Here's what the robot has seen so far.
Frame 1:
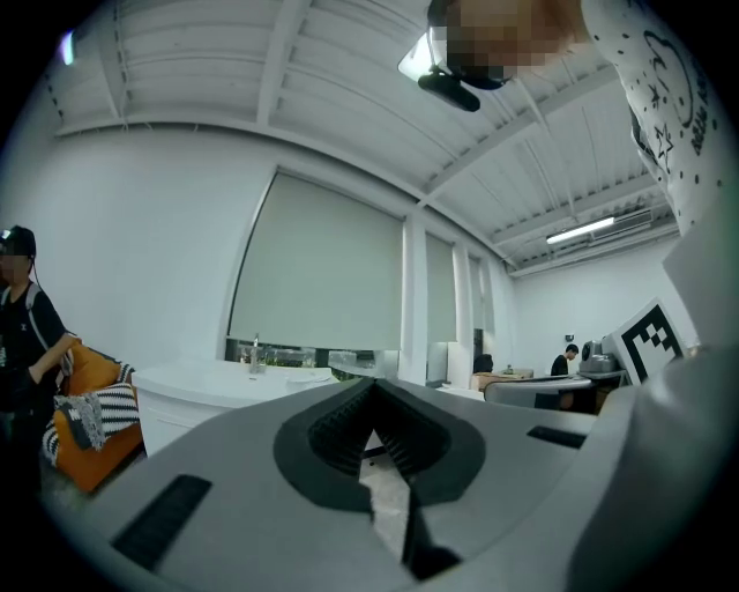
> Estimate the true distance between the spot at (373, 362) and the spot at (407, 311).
Just about 0.79 m.
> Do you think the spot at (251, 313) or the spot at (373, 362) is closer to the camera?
I'd say the spot at (251, 313).
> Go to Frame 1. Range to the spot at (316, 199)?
Roughly 1.53 m from the viewpoint.
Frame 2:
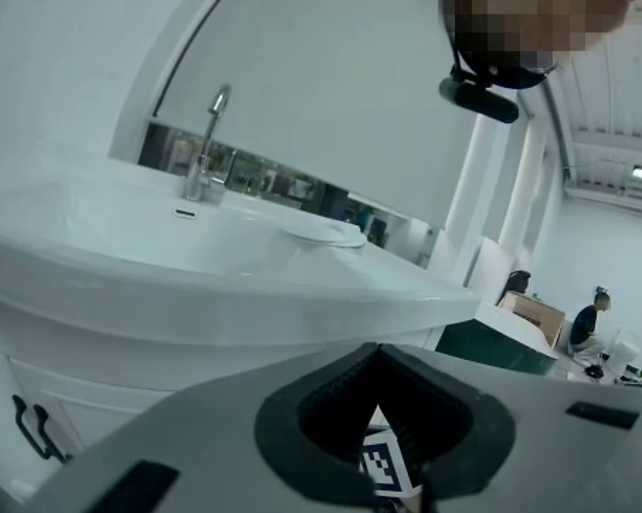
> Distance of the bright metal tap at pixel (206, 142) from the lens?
Maybe 0.44 m.
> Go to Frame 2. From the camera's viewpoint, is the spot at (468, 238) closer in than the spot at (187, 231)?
No.
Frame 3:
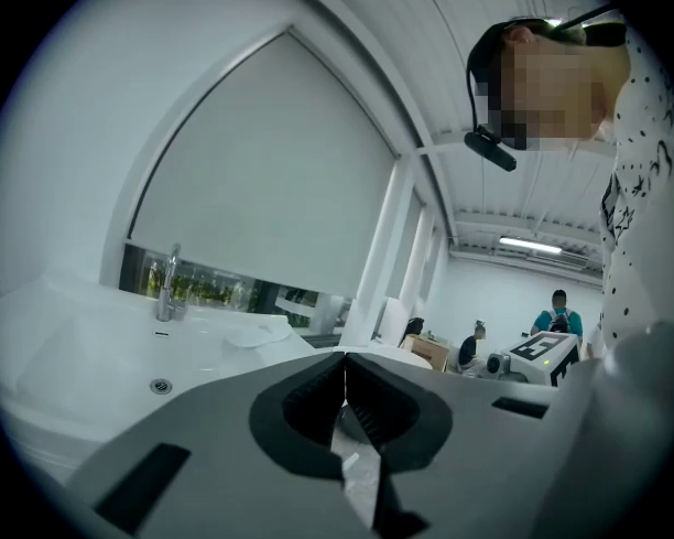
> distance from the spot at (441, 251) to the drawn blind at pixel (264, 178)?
Just about 3.13 m.
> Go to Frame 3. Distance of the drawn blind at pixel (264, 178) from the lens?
Somewhere near 0.73 m.
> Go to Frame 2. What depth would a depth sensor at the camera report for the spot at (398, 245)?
About 1.55 m.
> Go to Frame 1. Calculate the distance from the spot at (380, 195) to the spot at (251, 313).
Just about 1.69 m.
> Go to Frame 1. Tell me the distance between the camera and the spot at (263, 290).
1.19 m from the camera.
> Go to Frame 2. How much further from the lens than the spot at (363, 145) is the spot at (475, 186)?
The spot at (475, 186) sits 0.22 m further back.
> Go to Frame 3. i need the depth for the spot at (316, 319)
1.67 m from the camera.
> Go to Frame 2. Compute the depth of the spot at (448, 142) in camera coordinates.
Roughly 0.99 m.
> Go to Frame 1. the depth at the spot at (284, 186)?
Looks like 1.38 m.
